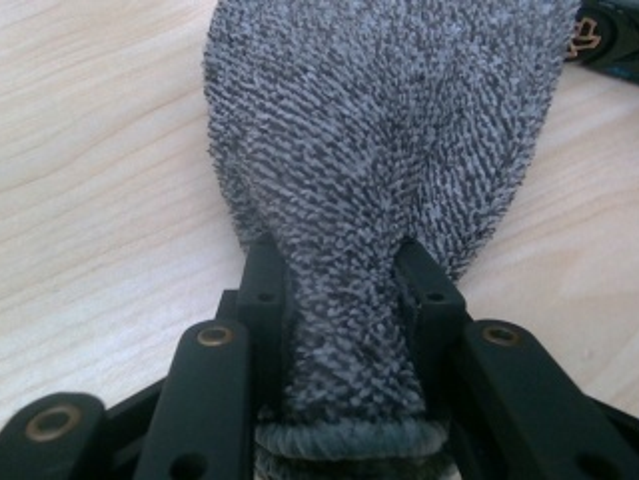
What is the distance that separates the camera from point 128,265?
13.4 centimetres

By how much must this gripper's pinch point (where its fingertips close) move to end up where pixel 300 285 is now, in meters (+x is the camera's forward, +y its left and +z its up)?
(-0.031, 0.005, -0.001)

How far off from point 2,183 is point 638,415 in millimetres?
210

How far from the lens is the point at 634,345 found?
0.136m

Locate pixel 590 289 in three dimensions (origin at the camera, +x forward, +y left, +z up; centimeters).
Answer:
(14.0, -8.4, -1.5)

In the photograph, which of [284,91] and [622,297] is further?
[622,297]

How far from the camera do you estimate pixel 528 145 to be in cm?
9.9

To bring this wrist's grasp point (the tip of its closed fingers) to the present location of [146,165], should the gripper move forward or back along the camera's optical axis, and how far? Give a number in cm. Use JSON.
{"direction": "forward", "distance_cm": 3.0}

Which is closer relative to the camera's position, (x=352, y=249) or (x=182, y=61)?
(x=352, y=249)

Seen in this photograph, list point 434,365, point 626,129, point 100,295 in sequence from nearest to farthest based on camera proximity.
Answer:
point 434,365, point 100,295, point 626,129

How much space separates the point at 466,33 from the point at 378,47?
0.021 meters

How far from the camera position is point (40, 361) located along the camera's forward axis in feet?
0.408

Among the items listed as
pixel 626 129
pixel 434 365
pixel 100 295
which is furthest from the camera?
pixel 626 129

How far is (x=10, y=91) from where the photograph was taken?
150 millimetres

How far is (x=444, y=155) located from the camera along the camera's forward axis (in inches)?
3.85

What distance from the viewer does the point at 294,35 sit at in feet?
0.323

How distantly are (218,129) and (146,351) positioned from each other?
7.3 centimetres

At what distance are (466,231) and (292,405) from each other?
52 mm

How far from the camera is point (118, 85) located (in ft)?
0.502

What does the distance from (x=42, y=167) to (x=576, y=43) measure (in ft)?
0.619

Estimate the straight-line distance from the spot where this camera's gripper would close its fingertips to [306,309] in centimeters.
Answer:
3.3

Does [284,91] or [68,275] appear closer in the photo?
[284,91]

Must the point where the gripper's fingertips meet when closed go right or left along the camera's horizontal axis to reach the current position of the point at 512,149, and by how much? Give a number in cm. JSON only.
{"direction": "right", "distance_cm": 4.0}

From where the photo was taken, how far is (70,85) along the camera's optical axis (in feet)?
0.498

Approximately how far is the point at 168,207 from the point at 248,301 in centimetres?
7.9

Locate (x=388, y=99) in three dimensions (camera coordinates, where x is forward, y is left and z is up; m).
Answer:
(0.096, -0.015, 0.031)

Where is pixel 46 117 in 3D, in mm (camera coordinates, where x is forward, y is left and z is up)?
(147, 97, 44)
